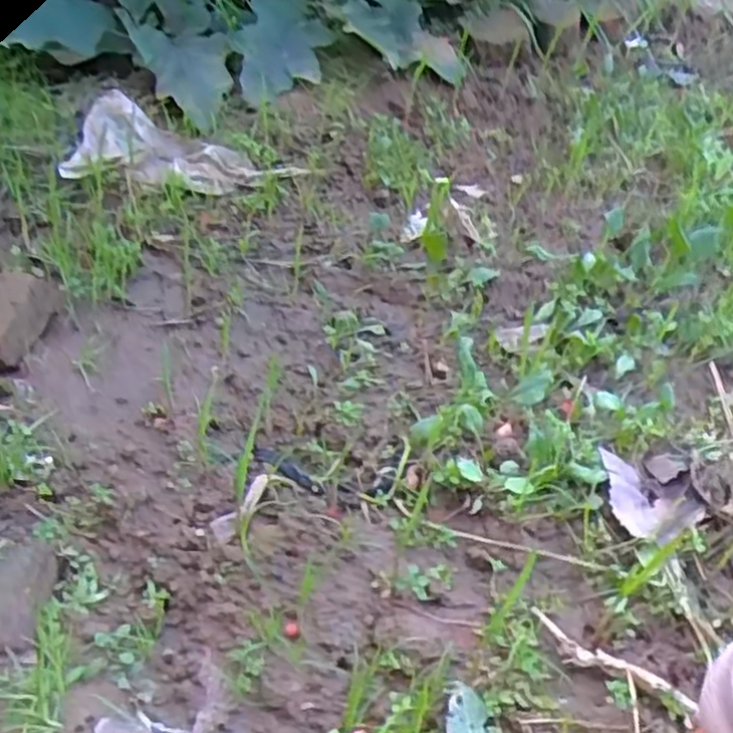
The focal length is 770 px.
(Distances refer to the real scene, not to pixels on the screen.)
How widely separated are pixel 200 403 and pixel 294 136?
0.499 metres

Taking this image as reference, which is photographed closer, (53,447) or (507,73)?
(53,447)

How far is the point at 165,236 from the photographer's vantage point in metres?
0.932

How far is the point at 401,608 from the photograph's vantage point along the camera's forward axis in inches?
23.34

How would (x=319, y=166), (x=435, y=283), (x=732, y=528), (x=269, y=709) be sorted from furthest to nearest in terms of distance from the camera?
1. (x=319, y=166)
2. (x=435, y=283)
3. (x=732, y=528)
4. (x=269, y=709)

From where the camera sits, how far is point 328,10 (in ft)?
4.000

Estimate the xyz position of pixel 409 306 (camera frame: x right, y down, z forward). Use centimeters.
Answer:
(4.9, -6.8, 87.8)

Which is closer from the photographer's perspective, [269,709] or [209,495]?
[269,709]

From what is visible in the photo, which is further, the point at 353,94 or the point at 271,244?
the point at 353,94

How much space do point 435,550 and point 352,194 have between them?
1.862ft

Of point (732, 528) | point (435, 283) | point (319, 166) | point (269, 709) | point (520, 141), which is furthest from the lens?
point (520, 141)

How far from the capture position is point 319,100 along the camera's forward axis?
1126 mm

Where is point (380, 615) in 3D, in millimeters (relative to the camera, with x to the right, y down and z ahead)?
(10, 189, 587)

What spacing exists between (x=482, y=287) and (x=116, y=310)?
0.414 m

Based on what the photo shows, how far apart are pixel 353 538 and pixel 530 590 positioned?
14.7cm

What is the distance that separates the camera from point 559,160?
3.561 feet

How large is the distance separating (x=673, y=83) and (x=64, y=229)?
1.047 metres

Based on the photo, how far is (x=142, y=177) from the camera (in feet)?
3.311

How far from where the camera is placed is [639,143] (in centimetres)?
111.9

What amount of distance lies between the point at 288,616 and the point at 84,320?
43.6cm

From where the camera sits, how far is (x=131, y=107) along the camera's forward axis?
102.0 centimetres

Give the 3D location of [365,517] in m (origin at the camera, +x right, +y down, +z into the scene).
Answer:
(0.000, 0.128, 0.654)

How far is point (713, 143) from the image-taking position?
1109 millimetres
